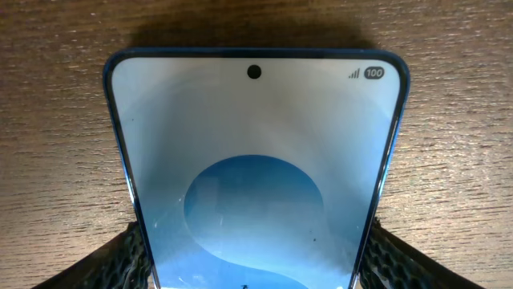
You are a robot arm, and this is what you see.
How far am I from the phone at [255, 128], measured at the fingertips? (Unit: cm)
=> 4.9 centimetres
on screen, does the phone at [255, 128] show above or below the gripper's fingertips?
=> above
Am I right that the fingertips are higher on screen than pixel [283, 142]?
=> no
